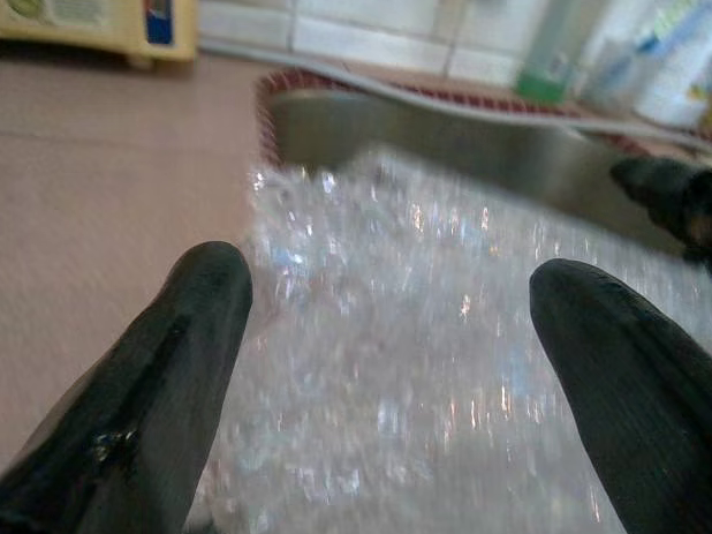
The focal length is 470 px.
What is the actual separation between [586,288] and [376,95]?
0.418 metres

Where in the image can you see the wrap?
(383,392)

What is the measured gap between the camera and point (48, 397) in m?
0.143

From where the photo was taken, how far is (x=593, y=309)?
84mm

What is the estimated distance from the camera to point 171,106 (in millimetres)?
321

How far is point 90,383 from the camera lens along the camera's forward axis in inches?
2.43

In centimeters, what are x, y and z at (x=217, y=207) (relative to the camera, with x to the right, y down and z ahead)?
(-7.1, -3.1, 23.9)

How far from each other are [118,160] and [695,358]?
27.0 centimetres

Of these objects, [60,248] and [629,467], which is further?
[60,248]

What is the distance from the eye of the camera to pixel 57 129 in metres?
0.266

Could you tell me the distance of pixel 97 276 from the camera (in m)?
0.186

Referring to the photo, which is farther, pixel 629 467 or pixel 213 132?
pixel 213 132

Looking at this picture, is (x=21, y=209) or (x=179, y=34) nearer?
(x=21, y=209)

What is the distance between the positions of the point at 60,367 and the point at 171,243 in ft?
0.241

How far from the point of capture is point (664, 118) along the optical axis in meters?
0.588

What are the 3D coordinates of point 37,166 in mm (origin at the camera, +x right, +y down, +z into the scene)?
(-161, -51, 235)

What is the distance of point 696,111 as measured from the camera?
0.582m

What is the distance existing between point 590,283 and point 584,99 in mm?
594
